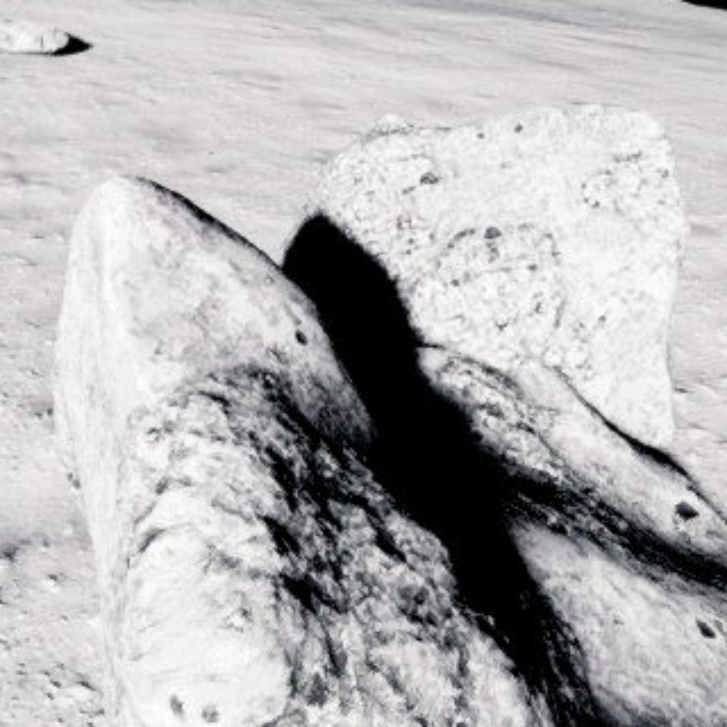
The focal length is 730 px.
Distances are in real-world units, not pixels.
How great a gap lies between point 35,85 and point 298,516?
36.2 ft

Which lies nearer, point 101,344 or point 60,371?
point 101,344

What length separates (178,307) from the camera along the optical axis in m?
2.31

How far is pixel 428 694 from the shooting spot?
202 cm

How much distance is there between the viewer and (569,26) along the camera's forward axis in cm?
1793

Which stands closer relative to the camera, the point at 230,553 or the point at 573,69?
the point at 230,553

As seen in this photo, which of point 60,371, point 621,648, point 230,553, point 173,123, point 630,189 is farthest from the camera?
point 173,123

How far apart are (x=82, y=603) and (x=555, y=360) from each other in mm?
3131

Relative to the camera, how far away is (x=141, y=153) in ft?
28.4

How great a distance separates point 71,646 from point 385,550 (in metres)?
2.45

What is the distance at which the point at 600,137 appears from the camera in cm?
489

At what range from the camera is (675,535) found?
14.3 ft

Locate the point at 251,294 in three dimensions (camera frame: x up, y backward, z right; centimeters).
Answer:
(25, -252, -40)

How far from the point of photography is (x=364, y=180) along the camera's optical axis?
17.0ft

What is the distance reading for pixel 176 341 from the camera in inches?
88.3

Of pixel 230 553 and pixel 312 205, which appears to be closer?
pixel 230 553

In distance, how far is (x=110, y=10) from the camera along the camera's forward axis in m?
15.5

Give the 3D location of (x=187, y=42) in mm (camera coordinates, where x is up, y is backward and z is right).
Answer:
(6428, -13354, -3505)

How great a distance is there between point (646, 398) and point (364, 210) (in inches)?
87.8

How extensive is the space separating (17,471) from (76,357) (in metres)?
2.38

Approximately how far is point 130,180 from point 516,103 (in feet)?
32.6

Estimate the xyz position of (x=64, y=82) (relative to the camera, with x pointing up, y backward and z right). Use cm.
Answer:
(455, -1076, -486)

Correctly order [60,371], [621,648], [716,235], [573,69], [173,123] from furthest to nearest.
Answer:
[573,69]
[173,123]
[716,235]
[621,648]
[60,371]
